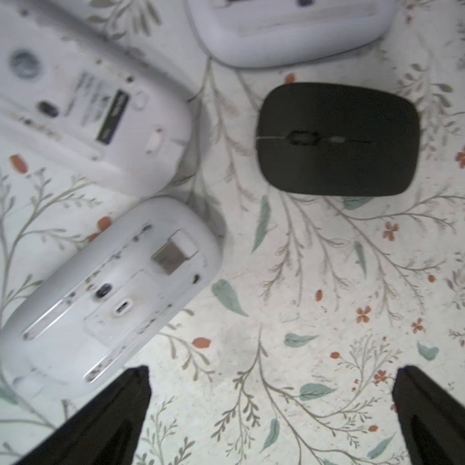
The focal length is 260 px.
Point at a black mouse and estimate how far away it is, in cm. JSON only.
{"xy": [336, 138], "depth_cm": 14.5}
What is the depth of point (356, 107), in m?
0.146
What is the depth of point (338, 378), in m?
0.202
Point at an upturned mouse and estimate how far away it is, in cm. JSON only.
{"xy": [110, 298], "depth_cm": 12.6}
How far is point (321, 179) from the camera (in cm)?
15.0
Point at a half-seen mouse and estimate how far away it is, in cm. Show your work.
Location: (287, 31)
Endpoints: (195, 34), (383, 34)
Apparent size = 383 - 195 = 188 px
True size ≈ 10.1 cm
Distance from the camera = focal length × true size / apparent size = 260 × 10.1 / 188 = 14.0 cm
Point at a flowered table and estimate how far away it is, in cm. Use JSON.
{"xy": [339, 281], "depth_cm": 18.7}
